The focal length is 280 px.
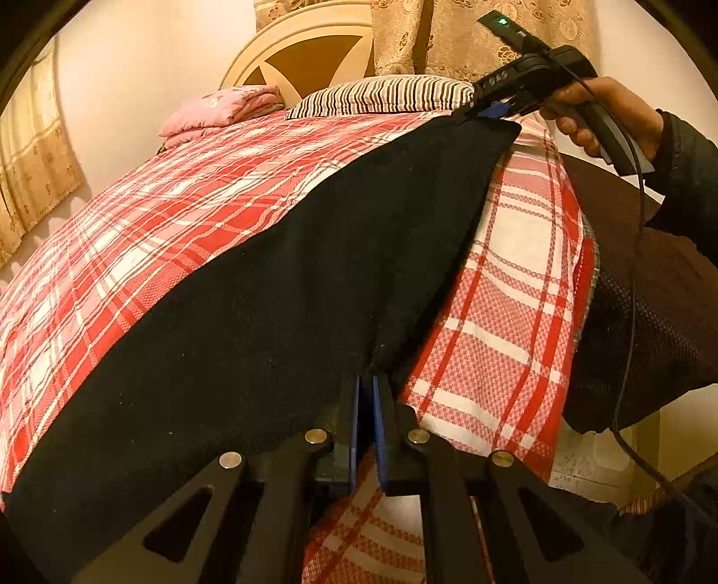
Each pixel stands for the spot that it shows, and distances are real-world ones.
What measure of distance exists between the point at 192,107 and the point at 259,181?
116.2cm

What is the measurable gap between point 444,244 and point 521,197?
85mm

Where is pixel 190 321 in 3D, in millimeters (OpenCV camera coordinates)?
(-98, 7, 136)

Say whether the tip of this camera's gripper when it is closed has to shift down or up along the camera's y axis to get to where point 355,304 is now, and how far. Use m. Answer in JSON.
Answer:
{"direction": "up", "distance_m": 0.037}

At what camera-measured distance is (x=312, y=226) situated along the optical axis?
7.00 inches

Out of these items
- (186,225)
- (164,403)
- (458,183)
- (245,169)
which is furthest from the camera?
(245,169)

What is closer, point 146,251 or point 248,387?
point 248,387

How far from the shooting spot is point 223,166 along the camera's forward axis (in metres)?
0.403

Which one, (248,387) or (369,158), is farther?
(369,158)

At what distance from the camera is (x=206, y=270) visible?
0.521ft

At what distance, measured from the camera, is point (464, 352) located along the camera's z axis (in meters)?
0.130

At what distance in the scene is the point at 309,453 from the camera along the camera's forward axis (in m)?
0.068

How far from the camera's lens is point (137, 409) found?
0.333 ft

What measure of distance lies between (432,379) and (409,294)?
0.045 metres

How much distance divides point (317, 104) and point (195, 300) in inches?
32.46

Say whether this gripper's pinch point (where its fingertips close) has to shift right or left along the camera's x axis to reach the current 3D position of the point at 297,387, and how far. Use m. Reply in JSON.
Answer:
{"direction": "left", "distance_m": 0.028}

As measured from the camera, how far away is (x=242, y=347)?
12.8 centimetres

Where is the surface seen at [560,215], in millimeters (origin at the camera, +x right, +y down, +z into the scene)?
(149, -71, 159)

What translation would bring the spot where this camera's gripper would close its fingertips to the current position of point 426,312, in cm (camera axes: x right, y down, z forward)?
(3.3, -3.3, 0.8)

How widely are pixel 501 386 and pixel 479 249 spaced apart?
8.2cm

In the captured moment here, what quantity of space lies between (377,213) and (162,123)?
242.4 centimetres

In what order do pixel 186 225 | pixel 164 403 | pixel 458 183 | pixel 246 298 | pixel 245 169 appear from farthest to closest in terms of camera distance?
pixel 245 169 > pixel 186 225 > pixel 458 183 > pixel 246 298 > pixel 164 403

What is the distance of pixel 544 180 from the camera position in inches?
6.88

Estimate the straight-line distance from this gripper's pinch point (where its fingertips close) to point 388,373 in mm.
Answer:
15

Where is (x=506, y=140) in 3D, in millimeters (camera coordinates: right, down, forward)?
(146, -170, 211)

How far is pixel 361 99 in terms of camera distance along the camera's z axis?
0.615 meters

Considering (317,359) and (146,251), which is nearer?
(317,359)
